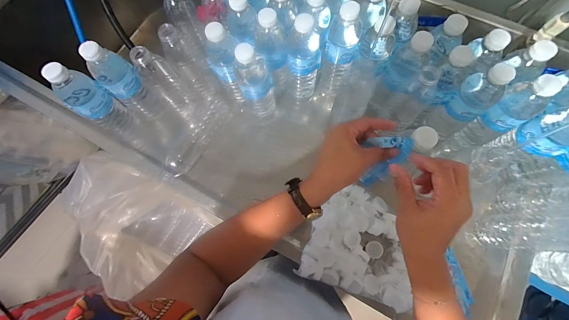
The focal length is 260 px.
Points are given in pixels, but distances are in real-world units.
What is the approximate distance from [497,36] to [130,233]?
3.701ft

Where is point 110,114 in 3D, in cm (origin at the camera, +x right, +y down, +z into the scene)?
(-35.5, -9.4, 52.4)

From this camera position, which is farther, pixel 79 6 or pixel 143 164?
pixel 79 6

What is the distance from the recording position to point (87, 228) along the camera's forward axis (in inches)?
29.97

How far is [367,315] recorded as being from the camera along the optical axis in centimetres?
114.8

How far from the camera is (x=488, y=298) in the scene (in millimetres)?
465

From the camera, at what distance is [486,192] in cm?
53.5

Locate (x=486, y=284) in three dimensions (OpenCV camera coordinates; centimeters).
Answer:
(37.1, 23.0, 47.4)

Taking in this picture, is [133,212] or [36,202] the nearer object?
[133,212]

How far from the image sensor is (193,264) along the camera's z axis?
328 mm

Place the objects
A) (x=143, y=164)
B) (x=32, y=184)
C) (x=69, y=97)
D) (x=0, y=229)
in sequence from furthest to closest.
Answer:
(x=0, y=229)
(x=32, y=184)
(x=143, y=164)
(x=69, y=97)

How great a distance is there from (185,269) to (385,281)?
1.130ft

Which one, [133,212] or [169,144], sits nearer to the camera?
[169,144]

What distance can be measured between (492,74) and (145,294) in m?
0.546

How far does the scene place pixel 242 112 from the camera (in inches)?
23.55

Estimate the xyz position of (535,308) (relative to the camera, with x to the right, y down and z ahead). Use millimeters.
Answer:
(1176, 697, 1209)

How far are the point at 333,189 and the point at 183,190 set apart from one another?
1.157 ft

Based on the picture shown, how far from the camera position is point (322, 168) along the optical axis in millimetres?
328

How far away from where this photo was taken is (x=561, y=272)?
0.491 metres

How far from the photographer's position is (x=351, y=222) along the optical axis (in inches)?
18.76

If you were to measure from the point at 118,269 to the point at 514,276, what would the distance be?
3.238 ft

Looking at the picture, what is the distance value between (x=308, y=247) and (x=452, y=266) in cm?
27.5

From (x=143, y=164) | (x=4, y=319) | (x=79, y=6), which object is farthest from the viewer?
(x=79, y=6)
